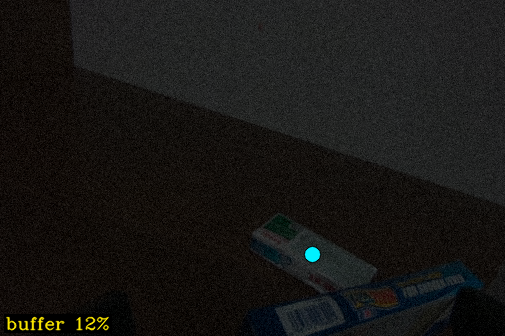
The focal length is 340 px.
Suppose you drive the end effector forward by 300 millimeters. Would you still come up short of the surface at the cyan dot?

no

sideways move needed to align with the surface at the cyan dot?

right by 27 millimeters

